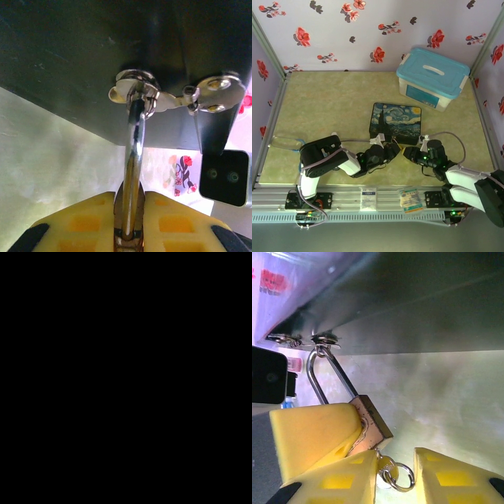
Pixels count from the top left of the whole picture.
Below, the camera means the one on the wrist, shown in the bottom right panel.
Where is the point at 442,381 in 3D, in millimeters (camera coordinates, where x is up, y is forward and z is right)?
(-2, 116, 38)

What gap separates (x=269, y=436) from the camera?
0.299ft

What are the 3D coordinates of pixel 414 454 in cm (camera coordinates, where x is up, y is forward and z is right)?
(-3.2, 8.4, 1.5)

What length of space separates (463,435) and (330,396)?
7.61 inches

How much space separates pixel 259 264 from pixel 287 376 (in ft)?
2.538

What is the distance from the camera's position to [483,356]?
0.096m

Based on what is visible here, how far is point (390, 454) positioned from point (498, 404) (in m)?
0.090

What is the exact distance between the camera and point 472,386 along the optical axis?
0.329ft

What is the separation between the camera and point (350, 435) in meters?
0.090

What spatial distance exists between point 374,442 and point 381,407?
77 millimetres

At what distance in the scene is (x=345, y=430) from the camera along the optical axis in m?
0.091

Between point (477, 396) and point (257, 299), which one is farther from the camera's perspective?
point (257, 299)

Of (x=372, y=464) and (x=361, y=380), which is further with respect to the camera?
(x=361, y=380)

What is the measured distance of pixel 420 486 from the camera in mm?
70

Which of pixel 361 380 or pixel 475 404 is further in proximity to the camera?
pixel 361 380

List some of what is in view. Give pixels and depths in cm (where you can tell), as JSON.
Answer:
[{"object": "brass padlock", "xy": [372, 421], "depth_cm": 9.2}, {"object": "key", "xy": [390, 466], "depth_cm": 9.1}, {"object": "small ring", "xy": [401, 477]}]

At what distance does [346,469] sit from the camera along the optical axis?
0.240ft

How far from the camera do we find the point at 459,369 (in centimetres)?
10.7
